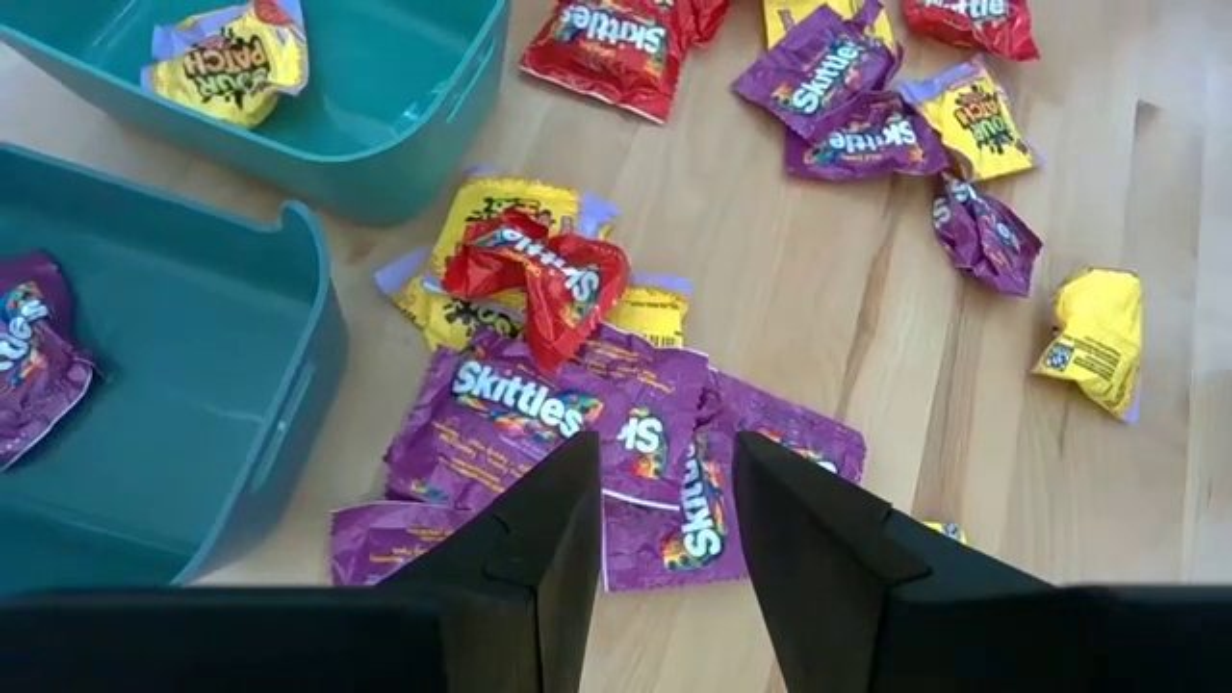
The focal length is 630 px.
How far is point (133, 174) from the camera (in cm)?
28.7
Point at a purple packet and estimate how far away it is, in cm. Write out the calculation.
Pixel: (990, 243)
Opposite edges: (933, 209), (1032, 264)
Size in pixels = sqrt((1032 - 933)^2 + (264 - 209)^2) = 113 px
Actual size: about 6.0 cm
Distance from the camera = focal length * actual size / size in pixels = 630 * 6.0 / 113 = 33.5 cm
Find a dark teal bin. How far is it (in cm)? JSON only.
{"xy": [409, 58], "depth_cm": 31.9}
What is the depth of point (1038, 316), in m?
0.332
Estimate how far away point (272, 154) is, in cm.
22.3
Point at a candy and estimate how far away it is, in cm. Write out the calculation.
Pixel: (1092, 355)
Opposite edges: (1085, 393), (1091, 270)
Size in pixels = sqrt((1091 - 1085)^2 + (393 - 270)^2) = 123 px
Actual size: about 6.2 cm
Distance from the camera = focal length * actual size / size in pixels = 630 * 6.2 / 123 = 31.8 cm
